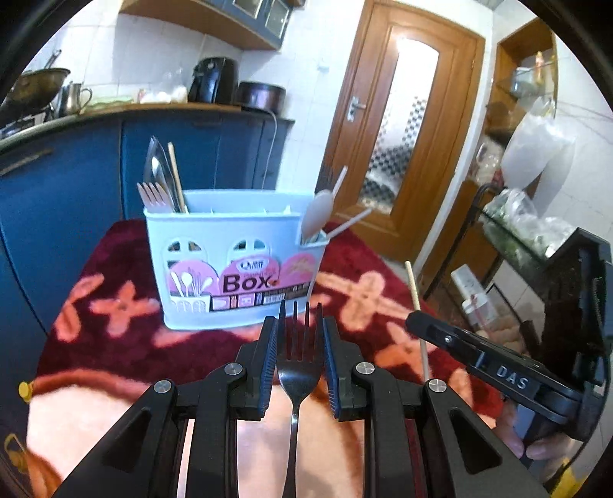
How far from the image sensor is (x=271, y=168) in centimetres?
149.2

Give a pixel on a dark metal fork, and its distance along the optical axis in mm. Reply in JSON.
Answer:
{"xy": [297, 367], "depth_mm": 96}

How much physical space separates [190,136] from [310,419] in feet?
2.88

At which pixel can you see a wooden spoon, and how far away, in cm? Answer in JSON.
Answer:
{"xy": [317, 211], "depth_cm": 21.2}

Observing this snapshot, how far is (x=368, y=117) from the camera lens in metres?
1.33

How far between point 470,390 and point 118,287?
514 mm

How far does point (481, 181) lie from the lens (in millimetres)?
1019

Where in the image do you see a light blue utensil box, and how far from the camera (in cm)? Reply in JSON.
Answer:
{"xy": [229, 245], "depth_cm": 21.2}

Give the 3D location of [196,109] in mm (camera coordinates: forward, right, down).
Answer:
(630, -361, -522)

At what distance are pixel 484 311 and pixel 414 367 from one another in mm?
272

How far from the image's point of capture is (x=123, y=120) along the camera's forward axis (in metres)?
0.40

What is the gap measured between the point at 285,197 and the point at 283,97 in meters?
1.40

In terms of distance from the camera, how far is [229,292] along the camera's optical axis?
242 millimetres

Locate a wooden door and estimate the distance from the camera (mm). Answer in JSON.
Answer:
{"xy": [398, 126], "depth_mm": 1306}

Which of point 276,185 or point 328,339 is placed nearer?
point 328,339

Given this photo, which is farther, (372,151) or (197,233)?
(372,151)

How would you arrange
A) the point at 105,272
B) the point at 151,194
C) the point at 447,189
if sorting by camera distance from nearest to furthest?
the point at 151,194, the point at 105,272, the point at 447,189

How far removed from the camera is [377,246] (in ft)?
5.75

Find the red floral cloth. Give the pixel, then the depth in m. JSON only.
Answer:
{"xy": [114, 268], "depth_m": 0.290}

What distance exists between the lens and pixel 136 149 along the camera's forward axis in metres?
0.50

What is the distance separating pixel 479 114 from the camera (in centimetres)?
100.2

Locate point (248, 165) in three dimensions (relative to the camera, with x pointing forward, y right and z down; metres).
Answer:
(1.203, -0.291, -0.531)
